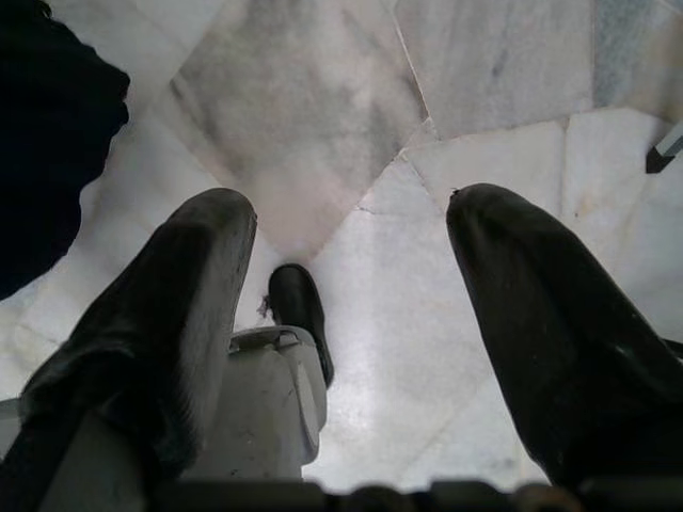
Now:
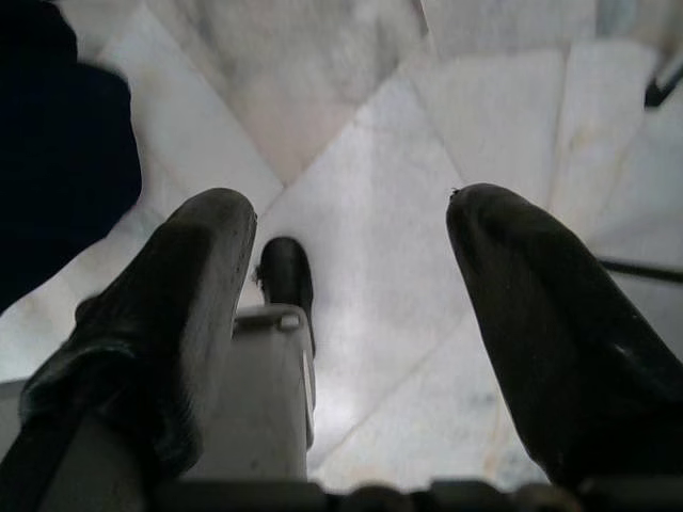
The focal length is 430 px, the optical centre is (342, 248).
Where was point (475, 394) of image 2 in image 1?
[495, 460]
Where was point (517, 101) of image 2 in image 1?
[519, 176]
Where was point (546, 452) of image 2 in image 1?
on the gripper
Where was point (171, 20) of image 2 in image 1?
[176, 123]
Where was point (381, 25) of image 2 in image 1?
[380, 111]
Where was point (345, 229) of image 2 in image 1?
[358, 312]
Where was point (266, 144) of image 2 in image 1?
[276, 235]
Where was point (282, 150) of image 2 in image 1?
[292, 240]
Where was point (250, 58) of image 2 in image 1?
[255, 153]
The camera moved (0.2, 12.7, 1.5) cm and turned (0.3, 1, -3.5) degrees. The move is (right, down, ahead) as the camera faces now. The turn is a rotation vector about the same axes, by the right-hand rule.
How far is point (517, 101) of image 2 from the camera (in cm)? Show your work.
Same point in image 1: (519, 176)
Lens distortion: small
With the camera's turn undone = (519, 176) rotated by (-0.3, -1, 3.5) degrees = (514, 189)
Disparity in y = 189 − 101 = 88 px
Pixels from centre = 189 − 248 = -59 px
Depth = (focal length × move down − pixels from centre × move ahead) ÷ disparity = (430 × 12.7 − (-59) × 1.5) ÷ 88 = (5461 − (-88.5)) ÷ 88 = 5549.5 ÷ 88 = 63.1 cm
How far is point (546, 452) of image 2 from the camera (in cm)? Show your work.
Same point in image 1: it moves with the camera, so can't triangulate
Depth ≈ 6.7 cm
